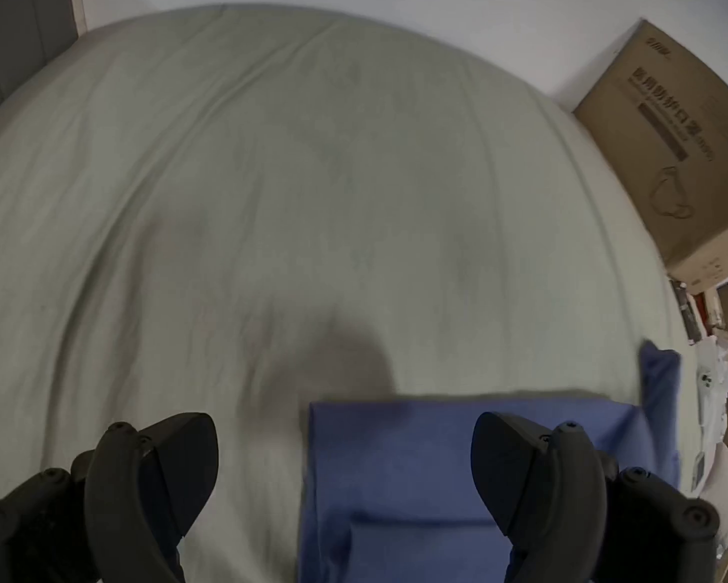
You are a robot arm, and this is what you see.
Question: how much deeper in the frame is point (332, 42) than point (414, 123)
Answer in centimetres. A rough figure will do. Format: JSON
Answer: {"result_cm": 7}

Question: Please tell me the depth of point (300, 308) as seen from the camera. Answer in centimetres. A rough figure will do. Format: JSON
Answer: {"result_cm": 14}

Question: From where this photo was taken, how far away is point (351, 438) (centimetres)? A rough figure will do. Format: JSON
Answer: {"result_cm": 12}

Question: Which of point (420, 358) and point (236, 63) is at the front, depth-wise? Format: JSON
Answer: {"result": "point (420, 358)"}

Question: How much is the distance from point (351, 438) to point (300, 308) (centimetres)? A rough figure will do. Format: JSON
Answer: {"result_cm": 7}

